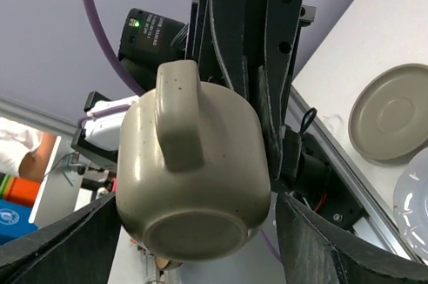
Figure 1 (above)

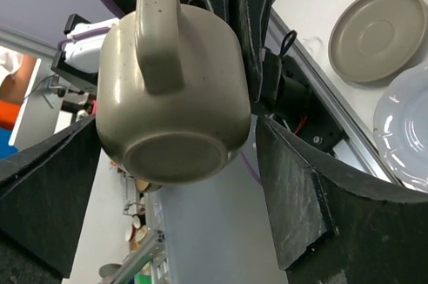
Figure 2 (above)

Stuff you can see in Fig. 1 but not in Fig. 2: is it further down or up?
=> up
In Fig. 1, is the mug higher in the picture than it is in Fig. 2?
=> no
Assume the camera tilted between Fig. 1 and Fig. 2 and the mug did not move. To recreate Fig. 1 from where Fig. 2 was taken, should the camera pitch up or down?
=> up
